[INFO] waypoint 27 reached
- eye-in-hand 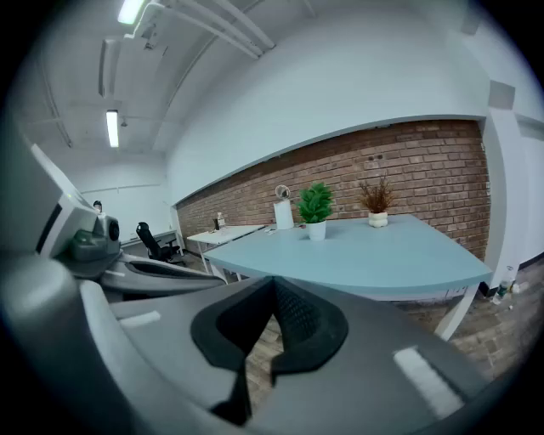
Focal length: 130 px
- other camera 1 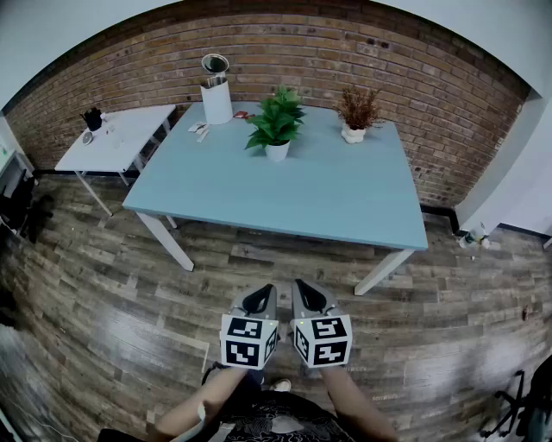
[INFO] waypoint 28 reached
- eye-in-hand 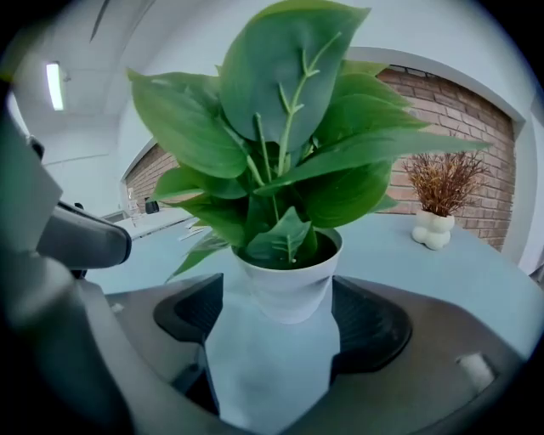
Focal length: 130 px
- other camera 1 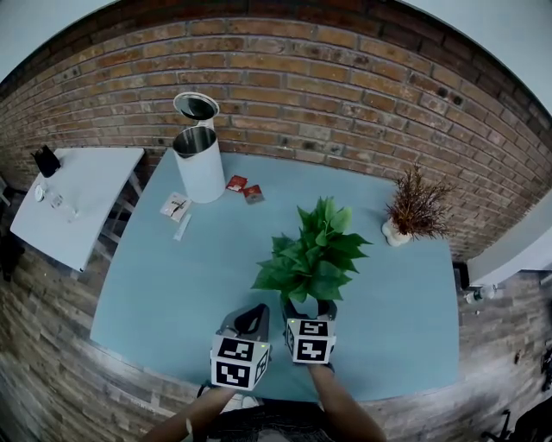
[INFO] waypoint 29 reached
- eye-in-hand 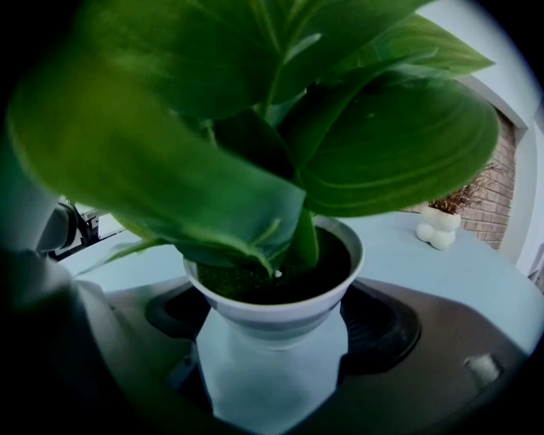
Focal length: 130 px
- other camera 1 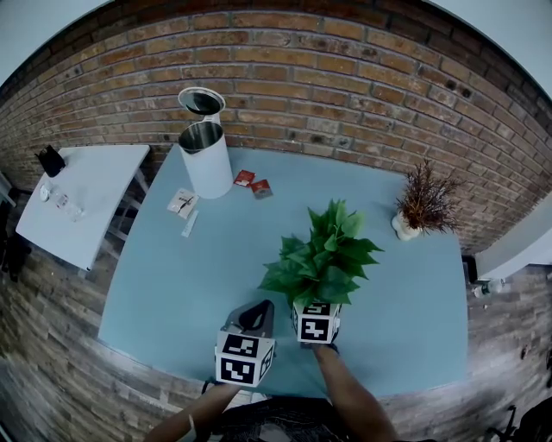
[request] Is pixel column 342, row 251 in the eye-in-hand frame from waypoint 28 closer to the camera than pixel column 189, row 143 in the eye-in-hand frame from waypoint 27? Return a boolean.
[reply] True
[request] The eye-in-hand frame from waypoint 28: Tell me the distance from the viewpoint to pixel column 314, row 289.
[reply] Roughly 0.09 metres.
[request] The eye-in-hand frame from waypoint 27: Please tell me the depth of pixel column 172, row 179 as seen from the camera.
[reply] Roughly 2.58 metres.
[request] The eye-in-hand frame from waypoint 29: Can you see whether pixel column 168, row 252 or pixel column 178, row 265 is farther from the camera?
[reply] Pixel column 168, row 252.
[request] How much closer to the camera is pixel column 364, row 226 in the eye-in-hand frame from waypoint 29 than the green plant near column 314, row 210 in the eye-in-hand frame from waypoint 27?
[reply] 0.29 metres.
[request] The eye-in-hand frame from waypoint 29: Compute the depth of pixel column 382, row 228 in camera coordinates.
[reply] Roughly 0.26 metres.
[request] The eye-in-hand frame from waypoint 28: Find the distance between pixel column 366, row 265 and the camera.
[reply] Roughly 0.18 metres.
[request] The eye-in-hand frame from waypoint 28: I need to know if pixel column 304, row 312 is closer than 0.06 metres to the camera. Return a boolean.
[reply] False
